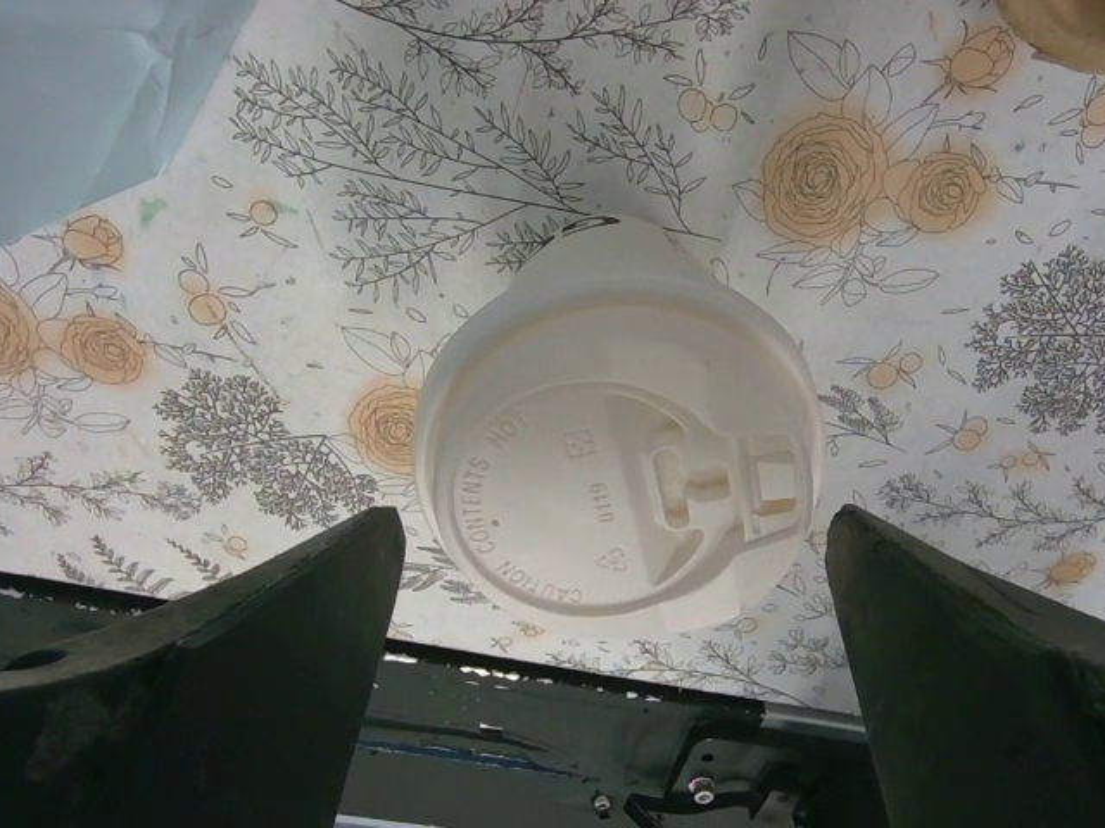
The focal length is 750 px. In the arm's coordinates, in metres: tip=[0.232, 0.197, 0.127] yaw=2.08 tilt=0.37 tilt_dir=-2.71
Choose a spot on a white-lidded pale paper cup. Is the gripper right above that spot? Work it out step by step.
White-lidded pale paper cup: at (620, 439)
Spot straight below the gripper: (610, 507)
Offset right in the picture ≈ 0.002 m
Offset up in the picture ≈ 0.016 m
Picture right, in the arm's axes = (cos(yaw), sin(yaw)) = (cos(2.08), sin(2.08)) = (-0.487, 0.873)
Picture up, in the arm's axes = (-sin(yaw), cos(yaw)) = (-0.873, -0.487)
Move = offset right × picture right + offset up × picture up = 0.002 × (-0.487, 0.873) + 0.016 × (-0.873, -0.487) = (-0.015, -0.006) m
Goal = tip + move = (0.232, 0.197) + (-0.015, -0.006) = (0.217, 0.191) m
Length of the move = √((-0.015)² + (-0.006)²) = 0.016 m
Lined up (within 0.02 m)? 0.016 < 0.02, so yes
